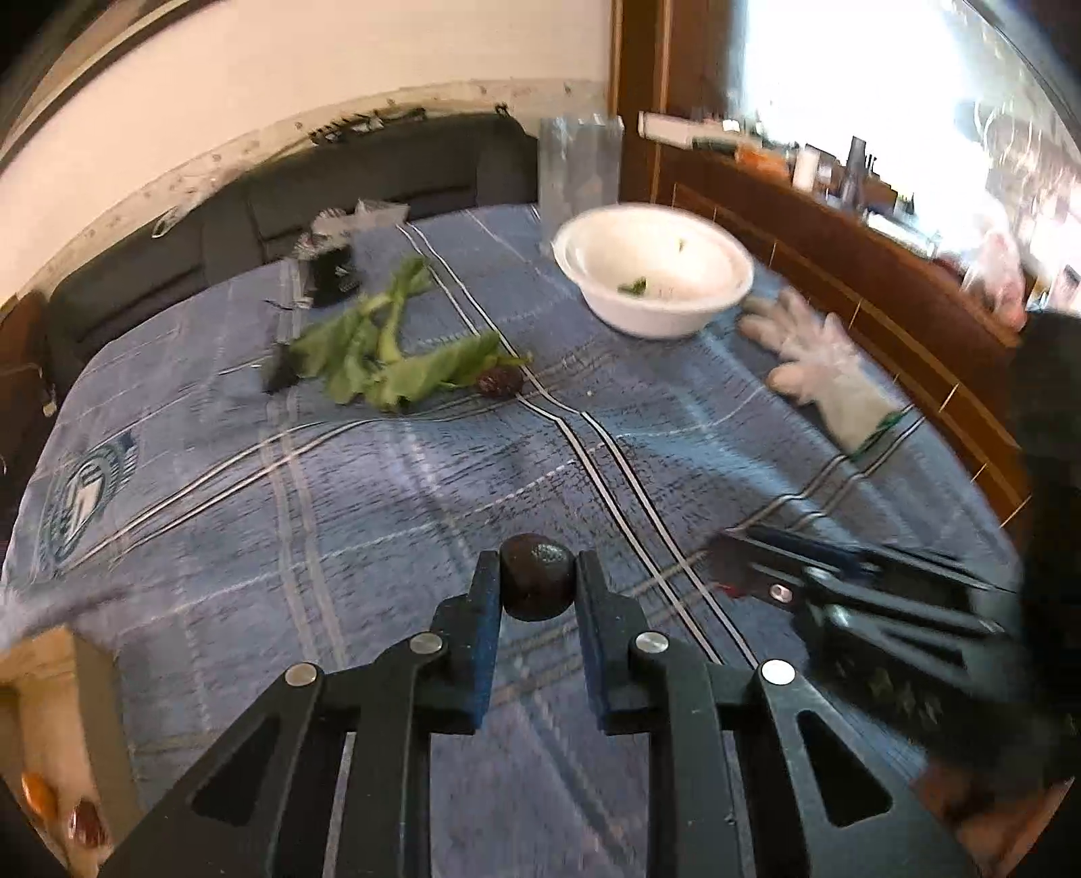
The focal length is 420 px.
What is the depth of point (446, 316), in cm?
31.0
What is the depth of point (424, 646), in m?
0.08
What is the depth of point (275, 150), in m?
0.81
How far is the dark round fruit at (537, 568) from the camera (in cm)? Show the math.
Actual size: about 2.6 cm
Edges: (536, 534), (540, 621)
Apparent size = sqrt((540 - 536)^2 + (621 - 534)^2) = 87 px
Depth = focal length * actual size / apparent size = 420 * 2.6 / 87 = 12.6 cm
